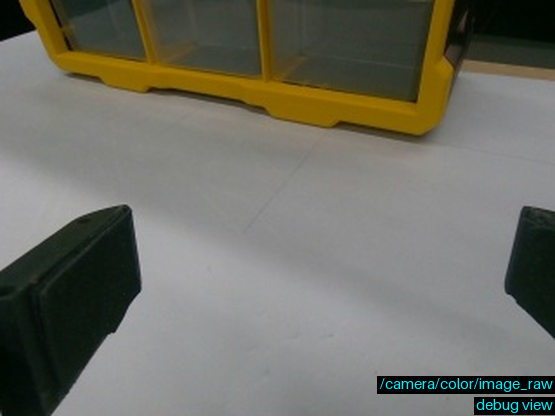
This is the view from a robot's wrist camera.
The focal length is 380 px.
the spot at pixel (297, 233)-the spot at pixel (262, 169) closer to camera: the spot at pixel (297, 233)
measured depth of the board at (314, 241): 19.9 cm
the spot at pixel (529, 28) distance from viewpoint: 99.2 cm
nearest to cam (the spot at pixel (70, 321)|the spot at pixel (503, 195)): the spot at pixel (70, 321)
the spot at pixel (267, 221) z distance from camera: 21.3 cm
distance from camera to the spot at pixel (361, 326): 15.9 cm
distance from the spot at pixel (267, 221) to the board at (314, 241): 3.1 cm
